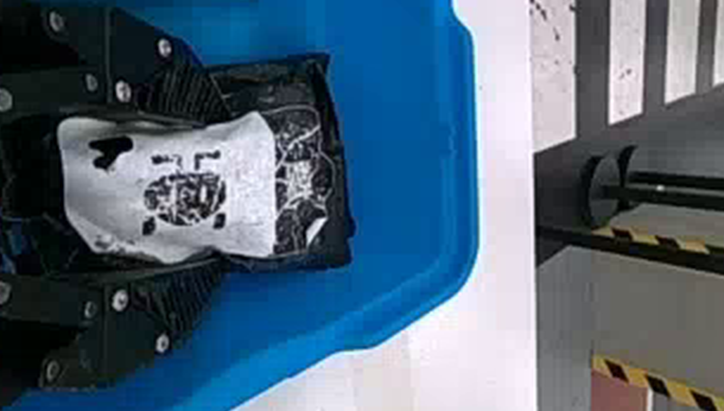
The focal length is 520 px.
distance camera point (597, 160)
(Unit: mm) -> 2200
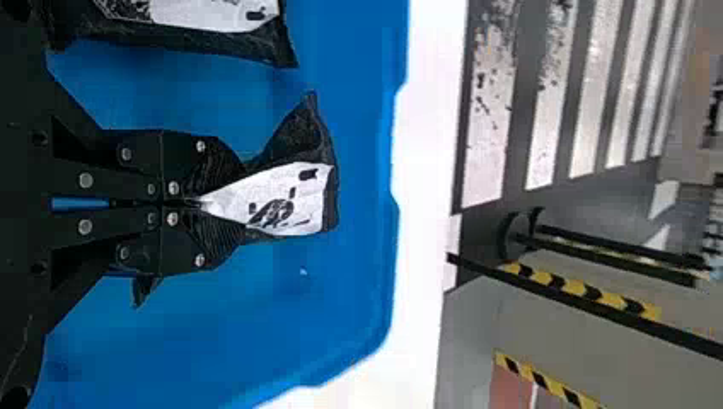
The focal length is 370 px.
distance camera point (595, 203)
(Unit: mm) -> 3463
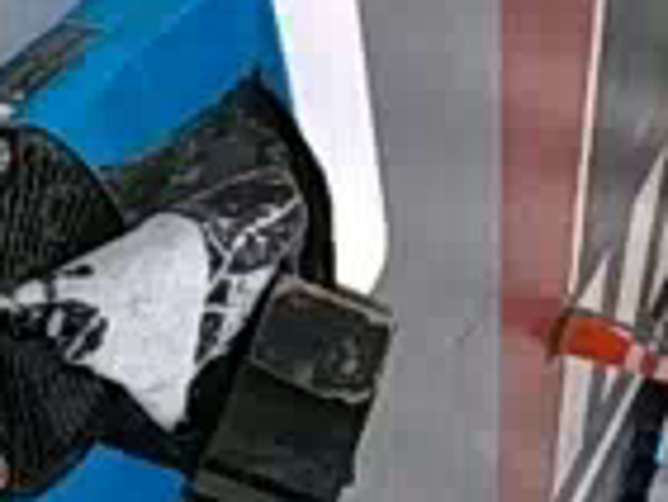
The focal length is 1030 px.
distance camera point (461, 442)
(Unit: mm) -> 4302
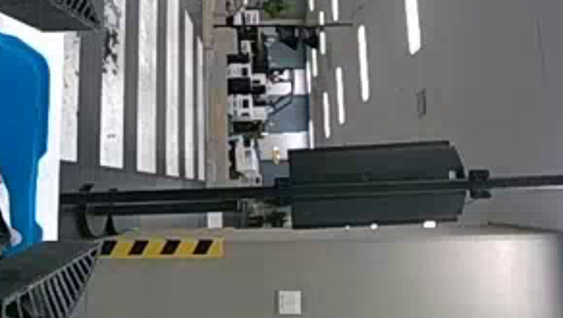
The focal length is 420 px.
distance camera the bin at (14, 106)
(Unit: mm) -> 461
